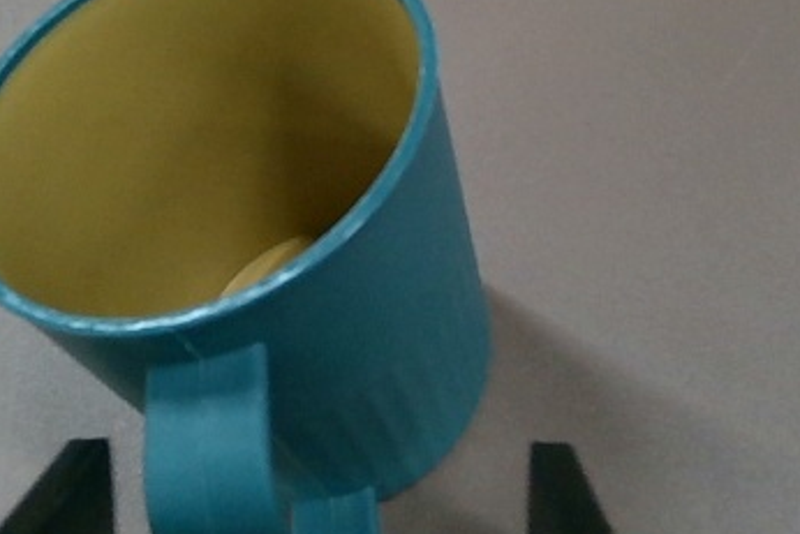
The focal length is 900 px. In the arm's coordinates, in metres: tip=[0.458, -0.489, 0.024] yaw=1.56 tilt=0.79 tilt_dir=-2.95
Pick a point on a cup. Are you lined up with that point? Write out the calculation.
Cup: at (206, 183)
Where the gripper would land if lowered vertically: (318, 508)
Gap right in the image ≈ -0.027 m
Gap up in the image ≈ 0.077 m
Image right, in the arm's axes = (cos(yaw), sin(yaw)) = (cos(1.56), sin(1.56)) = (0.011, 1.000)
Image up, in the arm's axes = (-sin(yaw), cos(yaw)) = (-1.000, 0.011)
Move = gap right × image right + gap up × image up = -0.027 × (0.011, 1.000) + 0.077 × (-1.000, 0.011) = (-0.077, -0.026) m
New position = tip + move = (0.458, -0.489) + (-0.077, -0.026) = (0.381, -0.515) m
Length of the move = √((-0.077)² + (-0.026)²) = 0.081 m
Lined up (within 0.02 m)? 0.081 ≥ 0.02, so no
